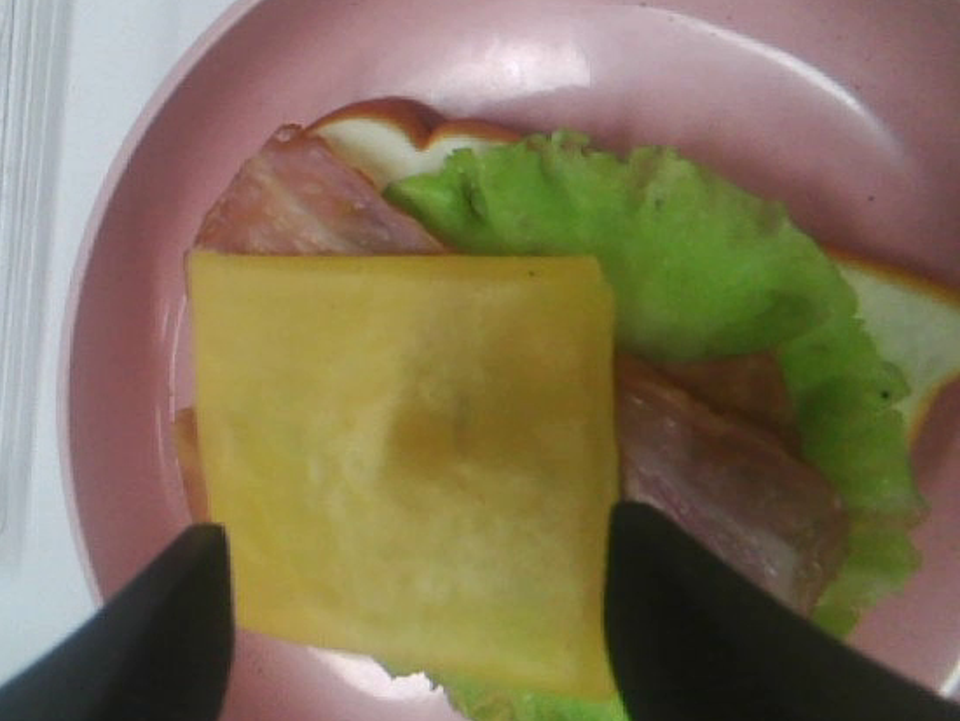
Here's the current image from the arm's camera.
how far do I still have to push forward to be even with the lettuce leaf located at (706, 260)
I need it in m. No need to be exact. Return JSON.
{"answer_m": 0.04}
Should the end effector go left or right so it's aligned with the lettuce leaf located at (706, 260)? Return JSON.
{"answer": "right"}
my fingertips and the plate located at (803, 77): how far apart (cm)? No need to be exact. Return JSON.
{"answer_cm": 11}
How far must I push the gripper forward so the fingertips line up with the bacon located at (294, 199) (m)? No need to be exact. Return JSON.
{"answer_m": 0.07}
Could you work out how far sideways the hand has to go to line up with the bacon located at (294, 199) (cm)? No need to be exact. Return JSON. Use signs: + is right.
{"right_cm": -2}
